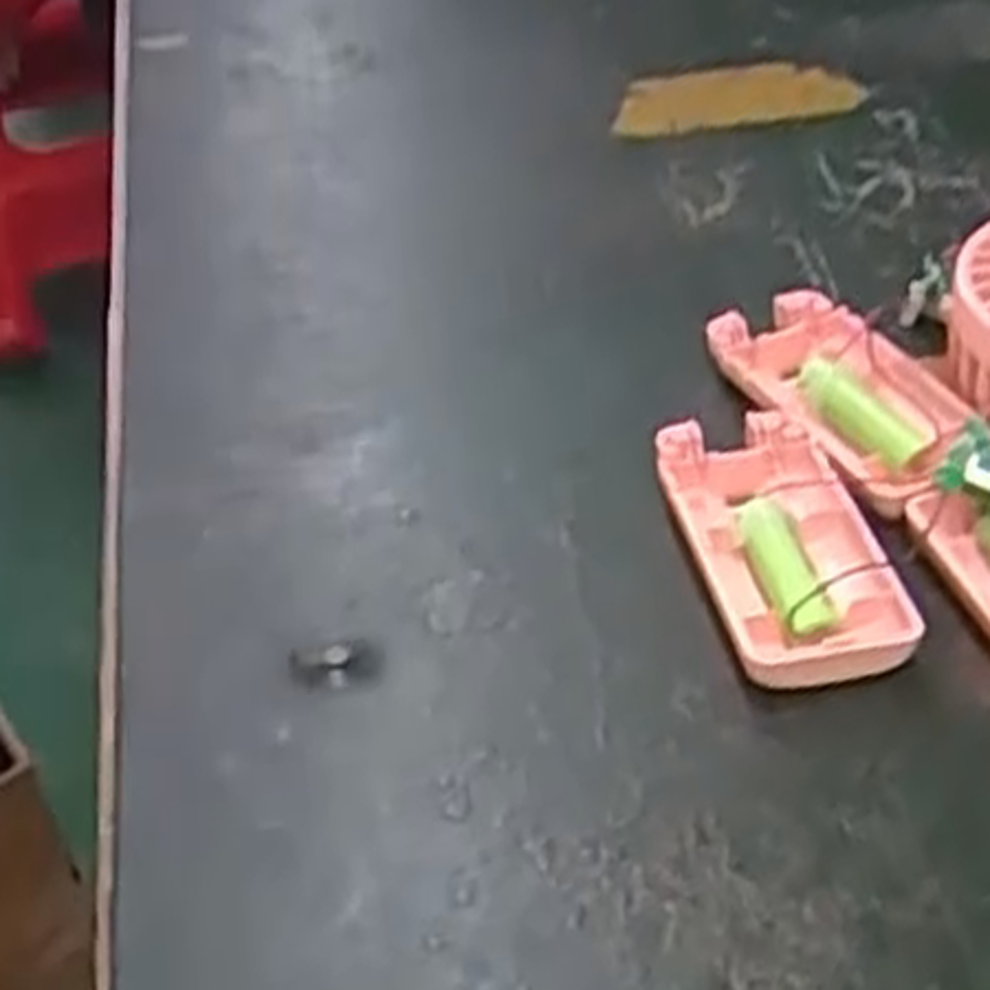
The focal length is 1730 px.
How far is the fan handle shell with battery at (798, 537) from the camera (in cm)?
44.8
